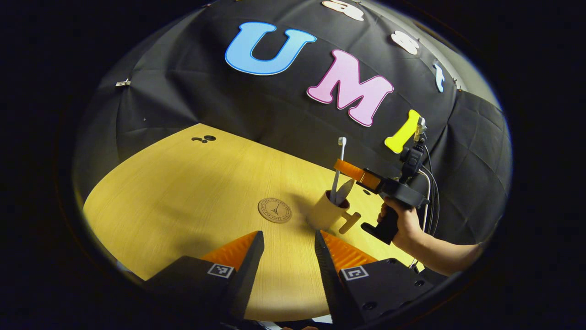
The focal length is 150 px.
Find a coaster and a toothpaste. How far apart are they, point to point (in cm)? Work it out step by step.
Coaster: at (274, 210), depth ≈ 34.8 cm
Toothpaste: at (344, 189), depth ≈ 33.4 cm
Offset across the image ≈ 17.6 cm
Depth offset = 34.8 - 33.4 = 1.4 cm
Total distance = sqrt(offset across the image^2 + depth offset^2) = sqrt(17.6^2 + 1.4^2) = 17.7 cm
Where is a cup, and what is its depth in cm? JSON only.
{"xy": [326, 211], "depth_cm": 32.7}
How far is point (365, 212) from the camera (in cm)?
54.2
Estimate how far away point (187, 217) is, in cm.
21.0
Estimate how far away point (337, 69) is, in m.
0.455
